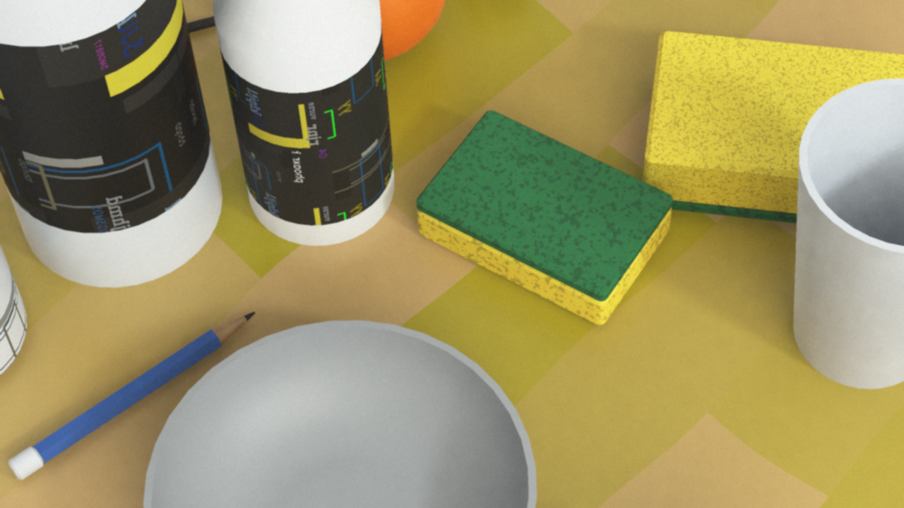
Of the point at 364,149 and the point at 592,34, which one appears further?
the point at 592,34

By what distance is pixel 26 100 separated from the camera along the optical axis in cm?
68.4

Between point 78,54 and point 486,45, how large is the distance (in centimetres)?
24.6

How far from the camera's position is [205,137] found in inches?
30.06

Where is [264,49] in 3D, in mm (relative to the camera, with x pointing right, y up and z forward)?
(-71, 77, 695)

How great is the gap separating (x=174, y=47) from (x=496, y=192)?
155mm

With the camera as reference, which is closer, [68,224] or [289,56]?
[289,56]

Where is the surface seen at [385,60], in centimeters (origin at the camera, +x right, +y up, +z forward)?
(-3.1, 9.0, 85.3)

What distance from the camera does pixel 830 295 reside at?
697mm

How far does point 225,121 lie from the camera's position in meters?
0.83

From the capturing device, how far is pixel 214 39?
86.3 cm

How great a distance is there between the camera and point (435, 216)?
775 mm

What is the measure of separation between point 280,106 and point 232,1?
4.6cm

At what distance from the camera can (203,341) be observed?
2.484 feet

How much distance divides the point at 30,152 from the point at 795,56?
329 millimetres

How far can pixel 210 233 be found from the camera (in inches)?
31.42

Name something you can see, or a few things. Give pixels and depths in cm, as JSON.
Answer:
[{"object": "pencil", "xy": [123, 398], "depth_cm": 74.3}]
